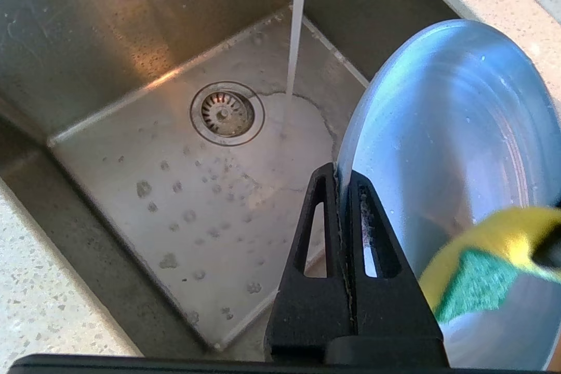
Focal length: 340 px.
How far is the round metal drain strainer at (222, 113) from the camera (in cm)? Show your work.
True span ≈ 11.4 cm
Endpoints: (190, 113), (263, 113)
Span in pixels = 263 - 190 = 73 px
Distance from the camera = focal length * true span / span in pixels = 340 * 11.4 / 73 = 53.1 cm
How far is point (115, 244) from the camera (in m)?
0.411
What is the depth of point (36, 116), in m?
0.415
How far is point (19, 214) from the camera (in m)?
0.239
